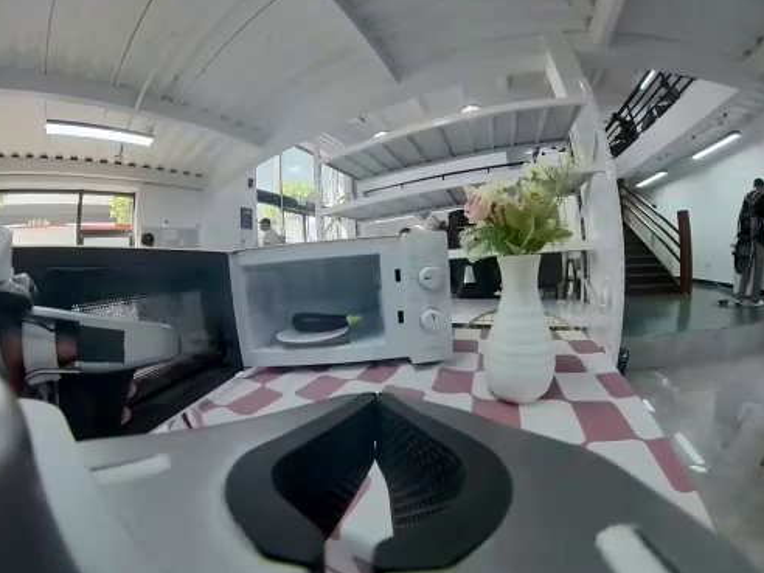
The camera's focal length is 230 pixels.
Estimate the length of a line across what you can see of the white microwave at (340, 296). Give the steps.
Real size: about 23.1 cm
Edge pixels: (337, 241), (344, 361)
Size in pixels = sqrt((344 - 337)^2 + (361 - 241)^2) = 120 px
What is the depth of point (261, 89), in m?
1.846
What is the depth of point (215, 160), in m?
2.998
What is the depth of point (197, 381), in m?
0.298
